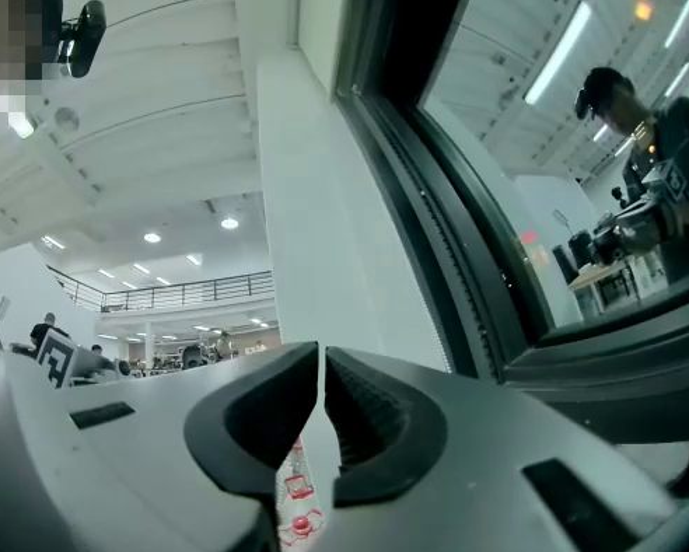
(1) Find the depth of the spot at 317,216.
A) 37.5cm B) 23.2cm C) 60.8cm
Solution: A)
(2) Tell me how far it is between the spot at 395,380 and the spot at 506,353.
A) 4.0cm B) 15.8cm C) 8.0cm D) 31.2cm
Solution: D)
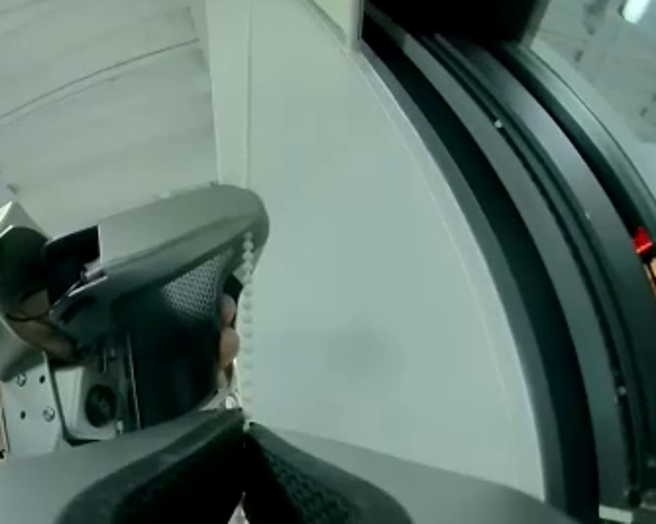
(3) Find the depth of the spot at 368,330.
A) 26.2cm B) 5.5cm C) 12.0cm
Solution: A)
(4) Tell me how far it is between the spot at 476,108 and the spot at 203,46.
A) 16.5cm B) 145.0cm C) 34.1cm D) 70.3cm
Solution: B)
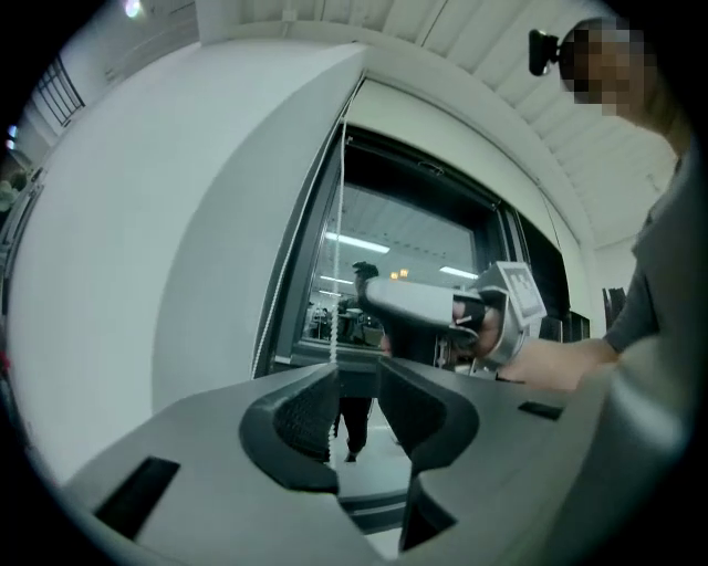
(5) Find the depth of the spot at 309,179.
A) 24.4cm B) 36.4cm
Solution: B)
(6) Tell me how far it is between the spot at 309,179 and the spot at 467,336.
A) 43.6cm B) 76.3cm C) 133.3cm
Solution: A)
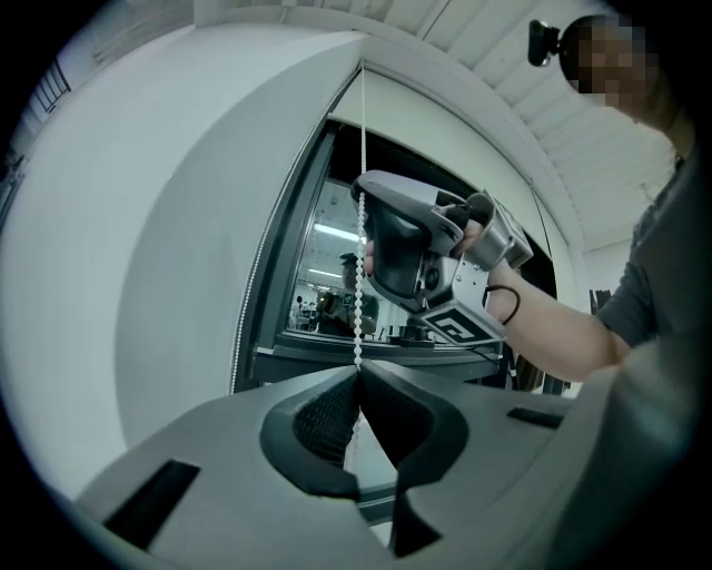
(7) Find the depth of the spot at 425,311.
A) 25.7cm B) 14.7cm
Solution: B)
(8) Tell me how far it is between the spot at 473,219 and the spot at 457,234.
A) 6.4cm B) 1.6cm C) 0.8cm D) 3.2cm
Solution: D)
